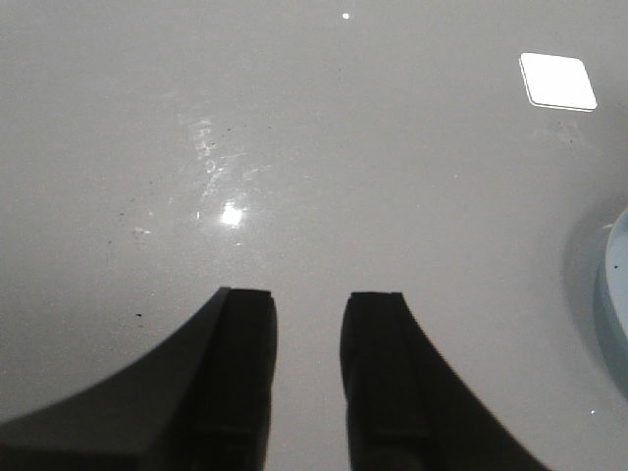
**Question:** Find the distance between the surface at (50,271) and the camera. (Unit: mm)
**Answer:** roughly 288 mm

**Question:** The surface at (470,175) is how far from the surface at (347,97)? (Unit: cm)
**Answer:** roughly 11.5 cm

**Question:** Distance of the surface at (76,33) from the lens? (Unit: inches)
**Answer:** roughly 15.4 in

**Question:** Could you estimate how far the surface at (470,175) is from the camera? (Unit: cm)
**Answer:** roughly 36.6 cm

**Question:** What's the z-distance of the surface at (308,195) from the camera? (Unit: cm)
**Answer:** roughly 33.8 cm

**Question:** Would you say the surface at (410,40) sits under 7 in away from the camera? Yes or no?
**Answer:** no

